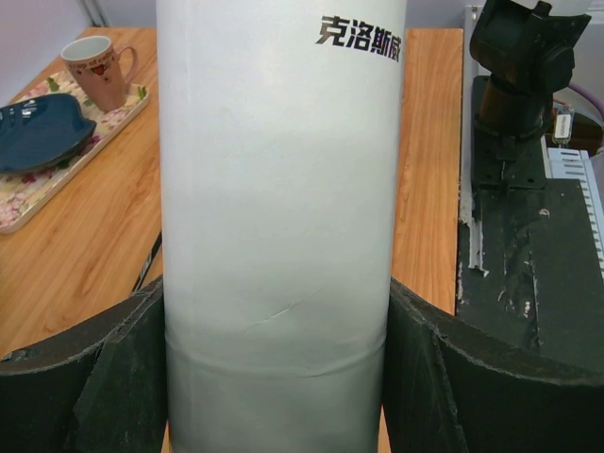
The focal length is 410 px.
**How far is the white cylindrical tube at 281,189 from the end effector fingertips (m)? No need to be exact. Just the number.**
0.07

